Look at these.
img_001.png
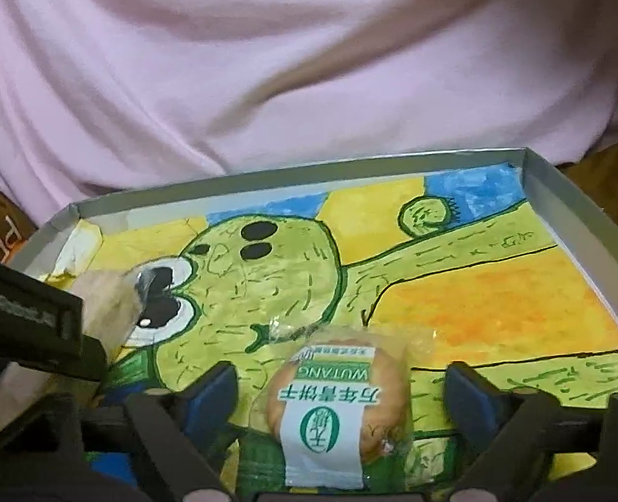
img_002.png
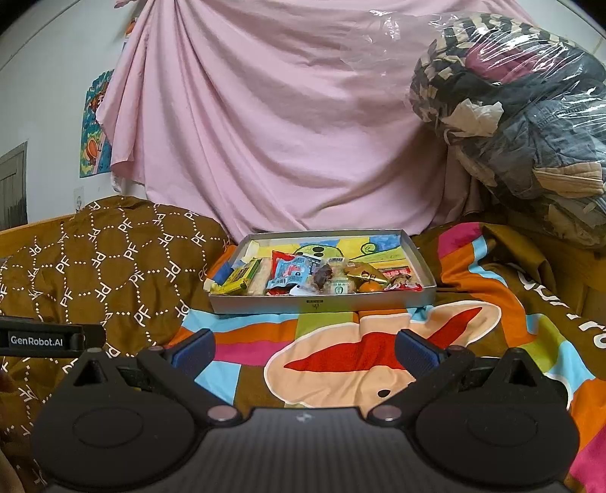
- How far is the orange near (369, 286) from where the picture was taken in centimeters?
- 41.0 cm
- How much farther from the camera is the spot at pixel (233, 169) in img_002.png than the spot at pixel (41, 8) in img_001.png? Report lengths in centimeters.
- 32.0 cm
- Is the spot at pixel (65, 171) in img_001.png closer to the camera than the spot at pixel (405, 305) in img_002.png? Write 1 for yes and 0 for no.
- 1
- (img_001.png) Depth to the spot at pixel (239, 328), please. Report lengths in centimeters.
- 21.9 cm
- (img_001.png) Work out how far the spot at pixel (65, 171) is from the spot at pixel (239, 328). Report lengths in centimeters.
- 22.1 cm
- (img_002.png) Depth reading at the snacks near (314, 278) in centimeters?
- 43.5 cm
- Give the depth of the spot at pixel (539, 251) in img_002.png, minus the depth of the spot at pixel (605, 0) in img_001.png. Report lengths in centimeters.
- 6.8 cm
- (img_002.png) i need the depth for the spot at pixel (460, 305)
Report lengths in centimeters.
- 33.1 cm
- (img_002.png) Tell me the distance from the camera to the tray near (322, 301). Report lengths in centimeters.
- 39.8 cm
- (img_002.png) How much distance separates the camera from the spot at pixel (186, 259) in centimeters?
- 48.3 cm
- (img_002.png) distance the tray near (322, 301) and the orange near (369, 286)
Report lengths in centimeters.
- 7.4 cm
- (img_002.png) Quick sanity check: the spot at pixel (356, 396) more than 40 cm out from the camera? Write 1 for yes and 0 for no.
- 0
